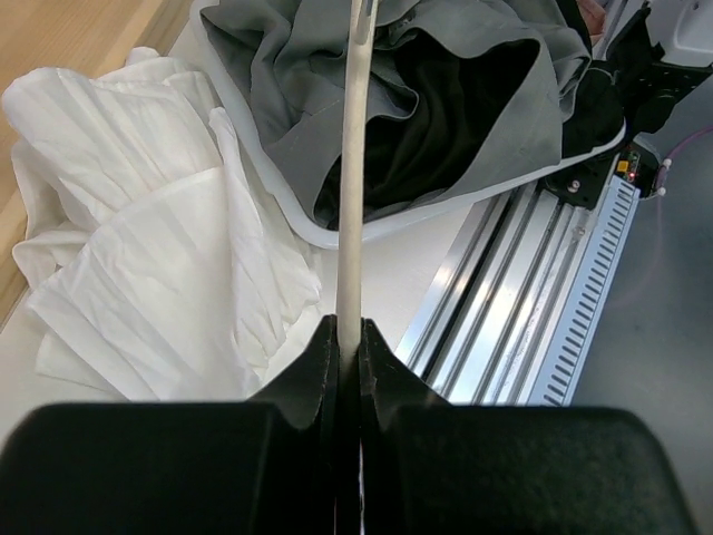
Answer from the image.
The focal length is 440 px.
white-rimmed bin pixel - [299, 221]
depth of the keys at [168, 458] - not found
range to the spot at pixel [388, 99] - 32.5 centimeters
